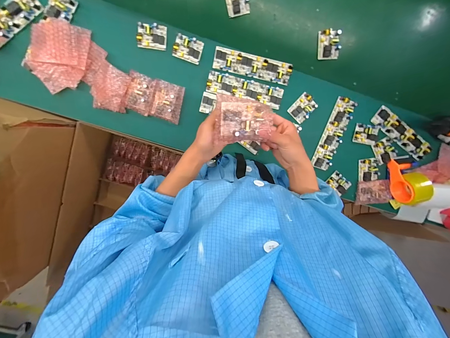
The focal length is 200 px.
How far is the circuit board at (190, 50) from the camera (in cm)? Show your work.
Endpoints: (173, 43), (202, 53)
Real span ≈ 9.0 cm
Apparent span = sqrt((202 - 173)^2 + (53 - 43)^2) = 31 px
Distance from the camera = focal length * real span / apparent span = 200 * 9.0 / 31 = 58.1 cm
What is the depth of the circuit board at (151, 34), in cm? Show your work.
Endpoints: (135, 36), (166, 36)
Real span ≈ 9.1 cm
Apparent span = 166 - 135 = 31 px
Distance from the camera = focal length * real span / apparent span = 200 * 9.1 / 31 = 58.7 cm
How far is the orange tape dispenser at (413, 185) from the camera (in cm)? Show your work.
Endpoints: (389, 186), (433, 186)
Real span ≈ 14.7 cm
Apparent span = 433 - 389 = 44 px
Distance from the camera = focal length * real span / apparent span = 200 * 14.7 / 44 = 66.8 cm
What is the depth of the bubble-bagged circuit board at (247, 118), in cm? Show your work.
Endpoints: (215, 124), (273, 123)
Real span ≈ 11.2 cm
Apparent span = sqrt((273 - 215)^2 + (124 - 123)^2) = 58 px
Distance from the camera = focal length * real span / apparent span = 200 * 11.2 / 58 = 38.6 cm
